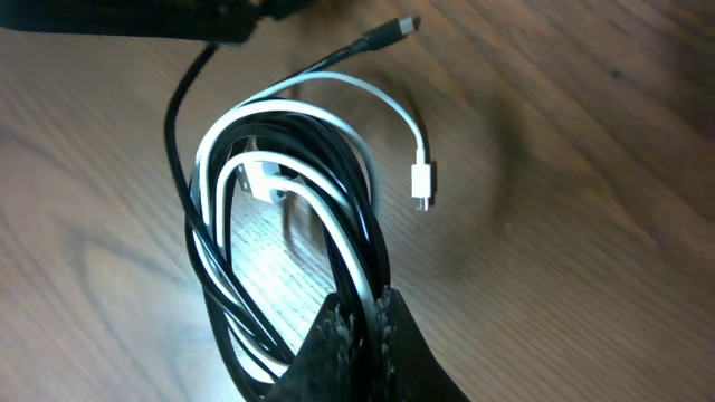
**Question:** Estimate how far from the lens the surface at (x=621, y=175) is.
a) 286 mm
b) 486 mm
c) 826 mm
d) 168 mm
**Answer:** d

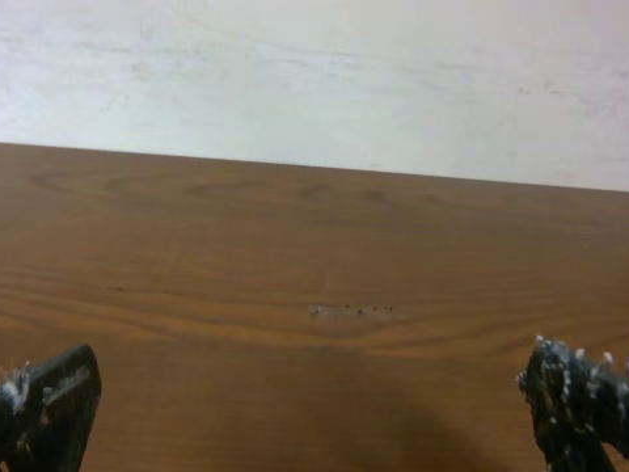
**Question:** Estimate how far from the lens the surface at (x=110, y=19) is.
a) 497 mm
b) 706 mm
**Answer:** a

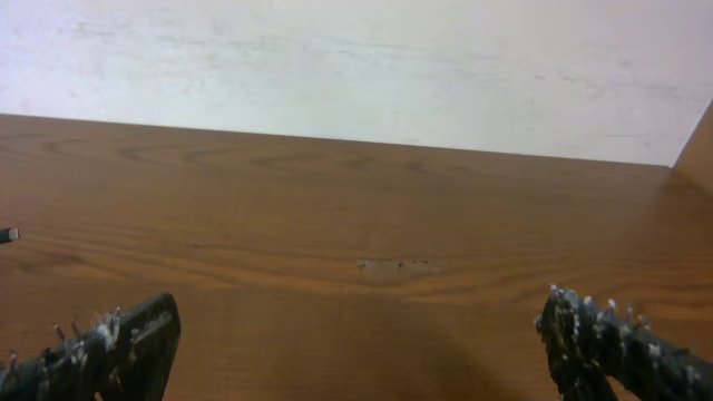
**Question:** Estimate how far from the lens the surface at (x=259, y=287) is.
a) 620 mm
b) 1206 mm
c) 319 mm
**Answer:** c

